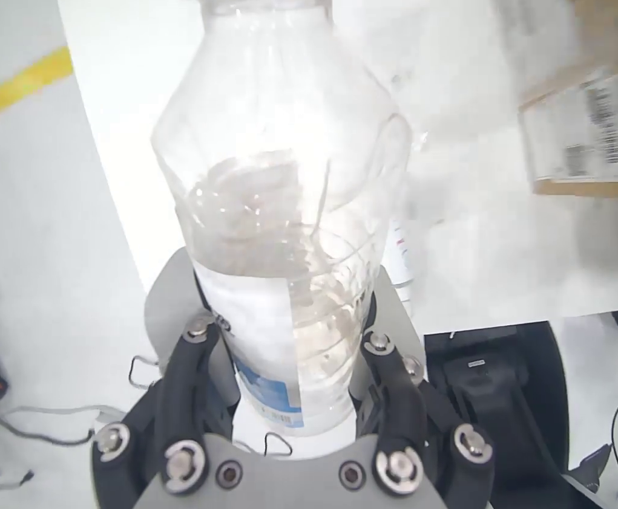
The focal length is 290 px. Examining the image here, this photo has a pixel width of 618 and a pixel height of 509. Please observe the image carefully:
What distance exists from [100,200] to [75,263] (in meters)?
0.322

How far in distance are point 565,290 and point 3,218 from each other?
6.034 feet

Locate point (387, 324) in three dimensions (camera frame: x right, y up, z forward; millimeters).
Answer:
(28, -25, 103)

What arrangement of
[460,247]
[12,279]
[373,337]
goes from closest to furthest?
[373,337]
[460,247]
[12,279]

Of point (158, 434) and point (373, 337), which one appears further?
point (373, 337)

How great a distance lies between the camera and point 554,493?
22.18 inches

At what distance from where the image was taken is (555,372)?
2.149 feet

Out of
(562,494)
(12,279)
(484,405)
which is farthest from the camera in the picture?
(12,279)

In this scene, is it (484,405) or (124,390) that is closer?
(484,405)

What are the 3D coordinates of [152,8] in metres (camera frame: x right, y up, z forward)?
(-0.190, 0.302, 0.338)

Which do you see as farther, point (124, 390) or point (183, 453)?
point (124, 390)

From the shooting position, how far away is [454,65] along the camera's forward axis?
31.8cm

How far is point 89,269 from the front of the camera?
1143 mm

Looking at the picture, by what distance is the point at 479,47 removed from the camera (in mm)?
310

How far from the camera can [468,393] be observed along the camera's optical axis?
744mm

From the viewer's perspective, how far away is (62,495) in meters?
1.534

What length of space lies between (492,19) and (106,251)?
131.8 centimetres

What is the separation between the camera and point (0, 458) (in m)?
1.555

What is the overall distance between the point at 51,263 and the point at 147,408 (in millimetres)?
1533

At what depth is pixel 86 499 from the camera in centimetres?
149.9

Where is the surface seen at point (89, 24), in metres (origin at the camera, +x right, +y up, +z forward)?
(-0.286, 0.302, 0.351)

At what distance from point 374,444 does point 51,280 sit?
1.611 metres

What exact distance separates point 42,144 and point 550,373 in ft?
5.916
